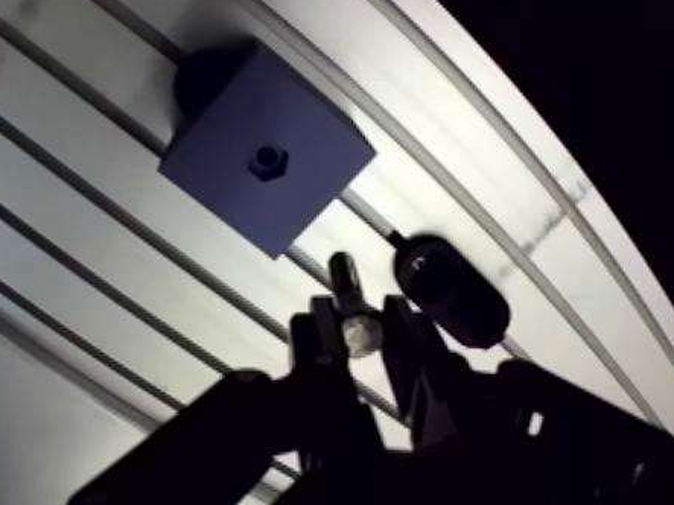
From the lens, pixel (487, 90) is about 34 centimeters away.
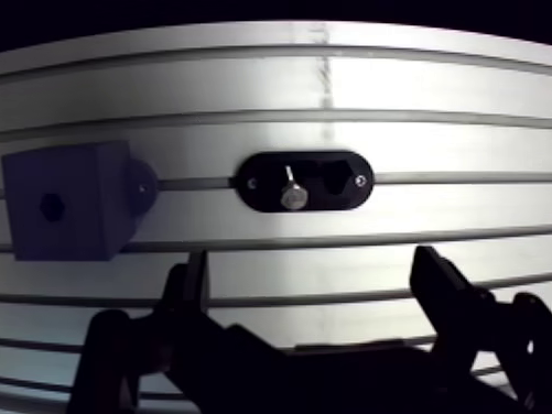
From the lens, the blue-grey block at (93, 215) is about 25 centimeters away.
